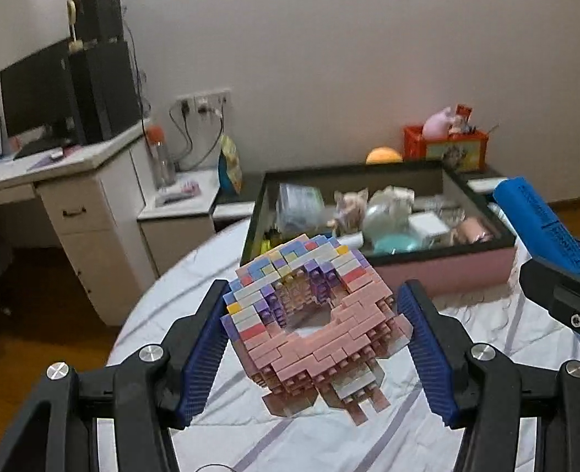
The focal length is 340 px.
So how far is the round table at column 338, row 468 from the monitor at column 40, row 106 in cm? 166.5 cm
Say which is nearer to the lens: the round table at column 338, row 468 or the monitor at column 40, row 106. The round table
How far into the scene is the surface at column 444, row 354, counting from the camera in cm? 7.6 cm
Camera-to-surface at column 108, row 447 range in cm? 20.3 cm
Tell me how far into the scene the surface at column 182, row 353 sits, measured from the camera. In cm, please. 8.2 cm
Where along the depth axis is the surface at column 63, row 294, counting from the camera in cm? 148.1 cm
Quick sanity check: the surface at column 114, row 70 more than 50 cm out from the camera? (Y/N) Y
